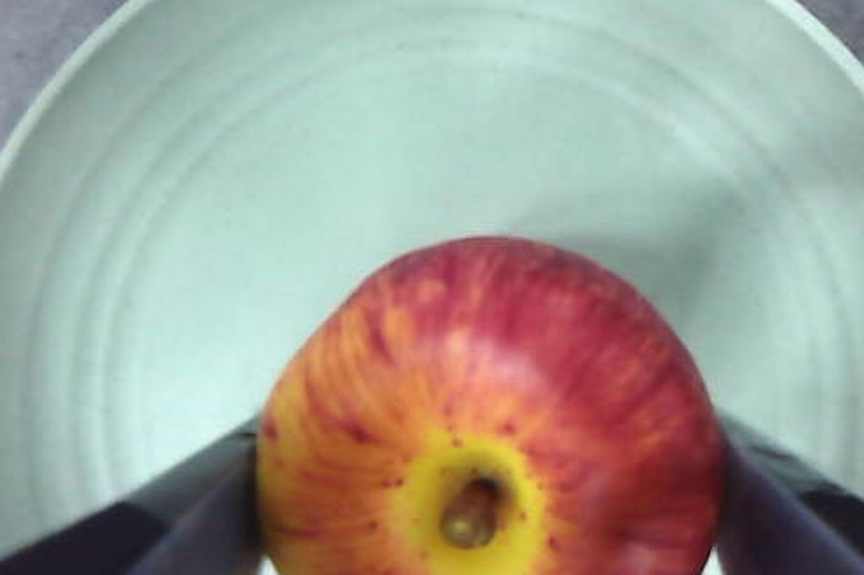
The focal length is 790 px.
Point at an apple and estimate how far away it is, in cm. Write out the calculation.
Pixel: (489, 447)
Endpoints: (257, 471), (721, 460)
Apparent size = sqrt((721 - 257)**2 + (471 - 460)**2) = 464 px
True size ~ 6.4 cm
Depth = focal length * true size / apparent size = 790 * 6.4 / 464 = 10.9 cm
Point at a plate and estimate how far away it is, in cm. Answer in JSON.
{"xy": [387, 71], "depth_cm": 18.4}
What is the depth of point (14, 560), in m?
0.083
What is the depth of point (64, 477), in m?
0.178
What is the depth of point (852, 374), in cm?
16.2
